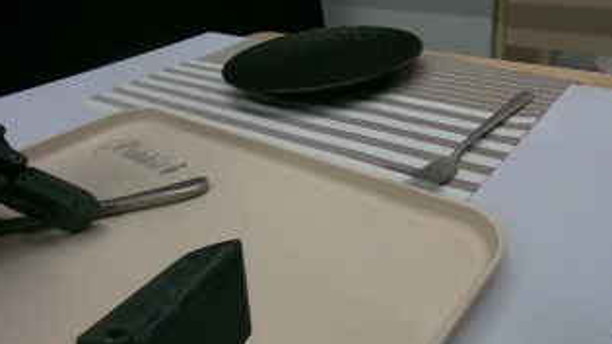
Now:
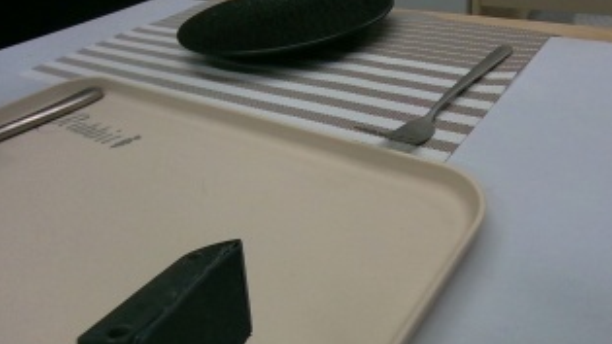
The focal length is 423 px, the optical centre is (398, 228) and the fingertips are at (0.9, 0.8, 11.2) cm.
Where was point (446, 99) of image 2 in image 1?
[469, 142]
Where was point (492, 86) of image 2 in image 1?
[513, 130]
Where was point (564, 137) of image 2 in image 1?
[581, 181]
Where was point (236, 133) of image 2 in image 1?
[273, 165]
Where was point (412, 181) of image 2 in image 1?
[434, 218]
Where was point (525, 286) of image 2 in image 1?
[540, 322]
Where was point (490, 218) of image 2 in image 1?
[508, 256]
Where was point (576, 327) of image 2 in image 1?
out of view
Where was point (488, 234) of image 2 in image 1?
[506, 271]
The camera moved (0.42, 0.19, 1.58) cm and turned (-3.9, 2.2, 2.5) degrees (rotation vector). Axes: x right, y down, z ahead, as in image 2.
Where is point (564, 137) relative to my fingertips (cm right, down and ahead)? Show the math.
In image 1: (581, 181)
Lens distortion: small
Corrected for the turn = (581, 181) rotated by (3.9, -2.2, -2.5) degrees = (561, 145)
Shift in y = 145 - 137 = 8 px, too small to triangulate
Estimated depth ≈ 24.9 cm
Right of the camera = (x - centre x) × depth / focal length = (564 - 398) × 24.9 / 423 = 9.8 cm
Down from the camera = (y - centre y) × depth / focal length = (137 - 228) × 24.9 / 423 = -5.4 cm
From the fingertips = (right, down, depth) - fingertips = (9.8, -5.4, 24.9) - (0.9, 0.8, 11.2) = (8.9, -6.2, 13.7) cm
Between the fingers? no
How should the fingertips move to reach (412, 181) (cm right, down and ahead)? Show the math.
In image 1: (434, 218)
Lens distortion: small
Corrected for the turn = (434, 218) rotated by (3.9, -2.2, -2.5) degrees = (417, 188)
Shift in y = 188 - 181 = 7 px, too small to triangulate
Estimated depth ≈ 22.3 cm
Right of the camera = (x - centre x) × depth / focal length = (412 - 398) × 22.3 / 423 = 0.7 cm
Down from the camera = (y - centre y) × depth / focal length = (181 - 228) × 22.3 / 423 = -2.5 cm
From the fingertips = (right, down, depth) - fingertips = (0.7, -2.5, 22.3) - (0.9, 0.8, 11.2) = (-0.2, -3.3, 11.1) cm
Between the fingers? no
